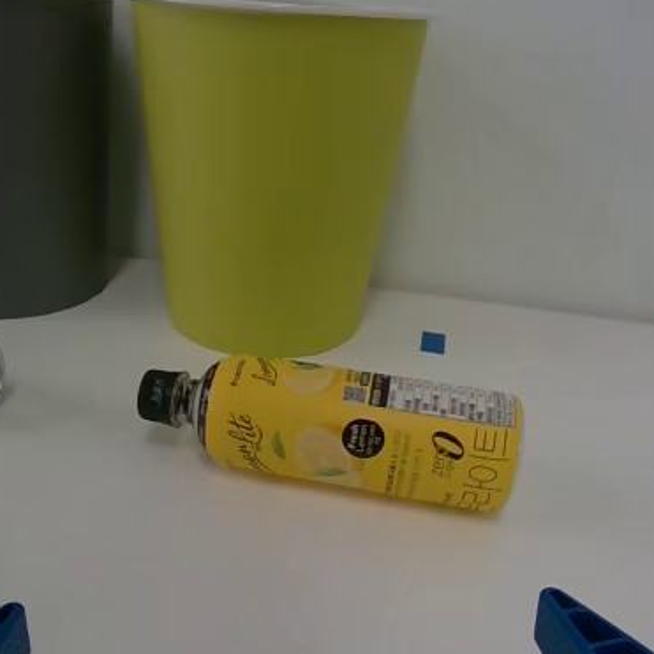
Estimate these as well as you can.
Prompt: How long is the bottle near (339, 427) from one end to the other?
Response: ~20.5 centimetres

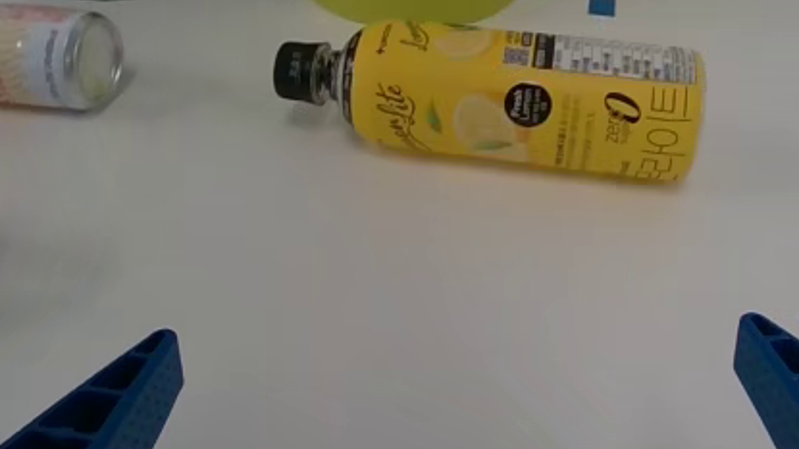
Prompt: How long is the yellow plastic bottle from one end to the other?
Response: ~20.4 centimetres

